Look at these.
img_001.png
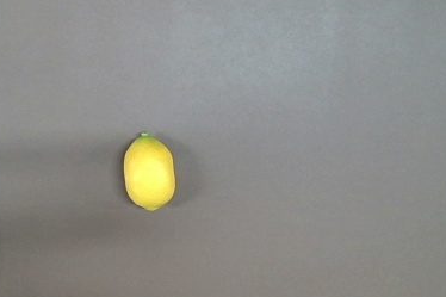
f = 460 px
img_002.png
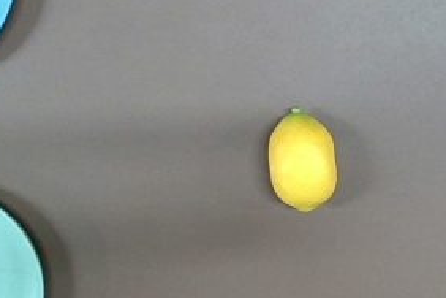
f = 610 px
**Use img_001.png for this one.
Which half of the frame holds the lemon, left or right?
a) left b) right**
a)

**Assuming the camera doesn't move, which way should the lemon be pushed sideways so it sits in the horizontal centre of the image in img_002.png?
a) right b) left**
b)

